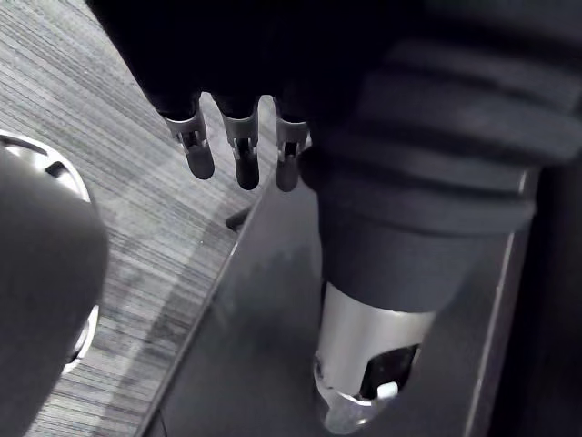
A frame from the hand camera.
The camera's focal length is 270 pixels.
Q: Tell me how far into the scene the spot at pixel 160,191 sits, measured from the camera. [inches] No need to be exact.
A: 23 inches
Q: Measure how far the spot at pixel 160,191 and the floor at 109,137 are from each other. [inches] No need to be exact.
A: 5 inches
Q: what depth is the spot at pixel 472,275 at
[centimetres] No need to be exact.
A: 12 centimetres
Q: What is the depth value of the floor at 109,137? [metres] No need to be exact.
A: 0.54 metres
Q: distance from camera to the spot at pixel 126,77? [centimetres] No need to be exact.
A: 56 centimetres
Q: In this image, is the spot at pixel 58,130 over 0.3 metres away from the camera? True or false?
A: true
